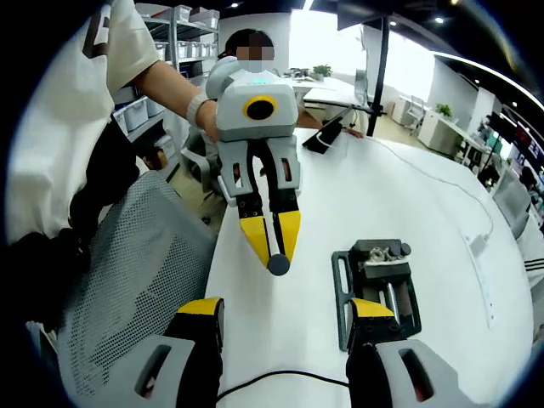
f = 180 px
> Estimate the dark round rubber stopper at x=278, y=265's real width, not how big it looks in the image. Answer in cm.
1.8 cm
